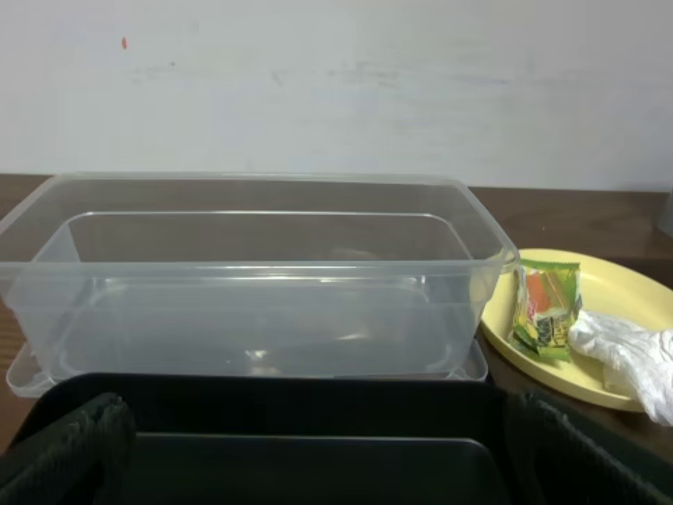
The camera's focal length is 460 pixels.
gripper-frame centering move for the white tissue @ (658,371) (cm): right by 21.9, then down by 12.1
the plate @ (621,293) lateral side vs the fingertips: right
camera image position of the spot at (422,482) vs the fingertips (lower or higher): lower
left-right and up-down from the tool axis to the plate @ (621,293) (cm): right by 27.3, then down by 13.7
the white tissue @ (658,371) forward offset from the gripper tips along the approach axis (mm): 154
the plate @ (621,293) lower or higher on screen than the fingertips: higher
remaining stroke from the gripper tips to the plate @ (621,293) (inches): 10.8
